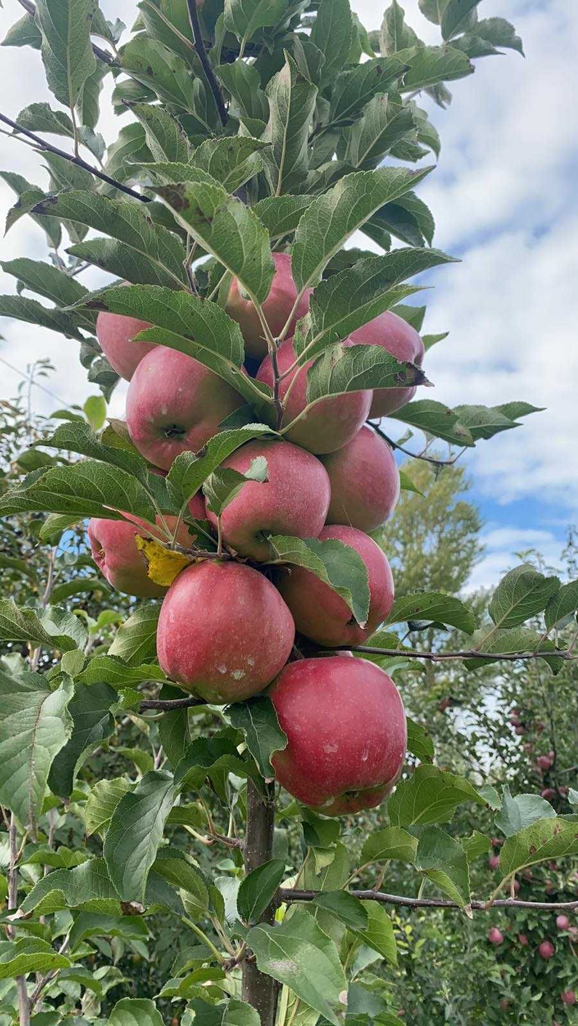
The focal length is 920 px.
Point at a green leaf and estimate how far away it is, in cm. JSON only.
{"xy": [187, 331], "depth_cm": 46.8}
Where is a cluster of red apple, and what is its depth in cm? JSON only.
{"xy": [294, 500], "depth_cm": 49.0}
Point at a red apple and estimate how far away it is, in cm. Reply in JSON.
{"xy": [339, 733], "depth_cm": 49.0}
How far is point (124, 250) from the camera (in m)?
0.497
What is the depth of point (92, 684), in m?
0.493
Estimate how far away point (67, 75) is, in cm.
56.2
